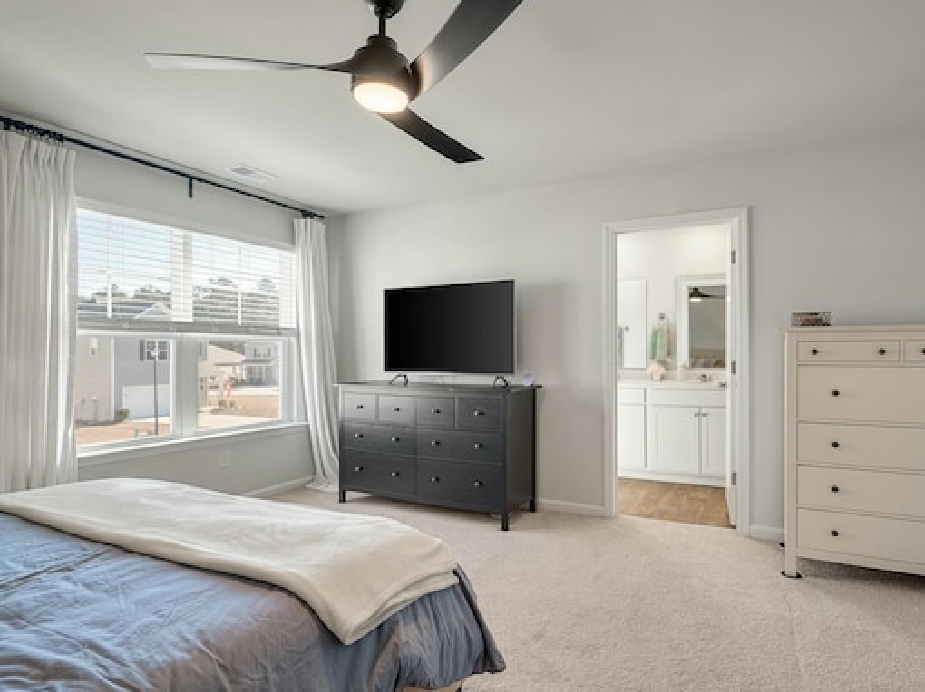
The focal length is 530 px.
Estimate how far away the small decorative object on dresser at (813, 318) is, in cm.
290.2
